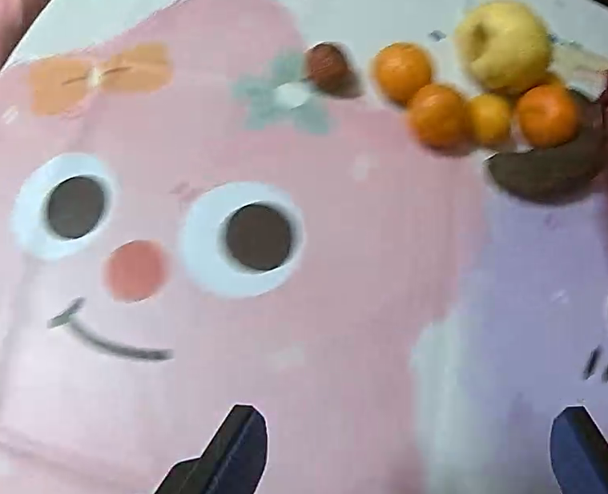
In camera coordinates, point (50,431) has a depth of 8.6 in.
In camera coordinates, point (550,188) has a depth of 11.4 in.
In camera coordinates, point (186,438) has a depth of 8.8 in.
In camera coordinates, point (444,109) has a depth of 11.2 in.
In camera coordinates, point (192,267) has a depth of 10.3 in.
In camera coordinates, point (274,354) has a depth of 9.7 in.
